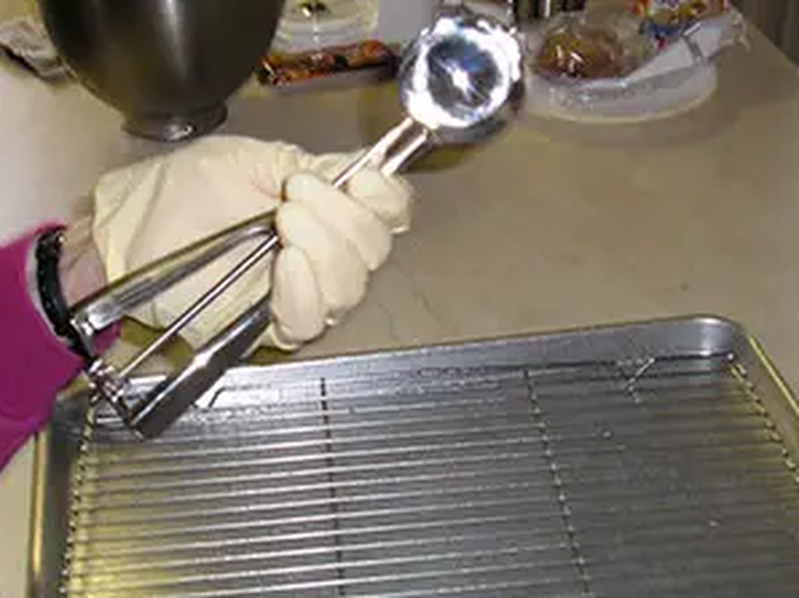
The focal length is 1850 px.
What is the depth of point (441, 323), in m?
1.223
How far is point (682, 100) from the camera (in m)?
1.509
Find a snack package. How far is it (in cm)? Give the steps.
Location: (631, 46)
Endpoints: (532, 76), (738, 17)
Span in pixels = sqrt((738 - 532)**2 + (76 - 17)**2) = 214 px
Physical span ~ 17.8 cm
Distance from the camera = focal length * physical span / span in pixels = 1850 * 17.8 / 214 = 153.9 cm
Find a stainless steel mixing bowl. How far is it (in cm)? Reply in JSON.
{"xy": [156, 12], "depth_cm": 134.2}
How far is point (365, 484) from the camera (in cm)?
109.9
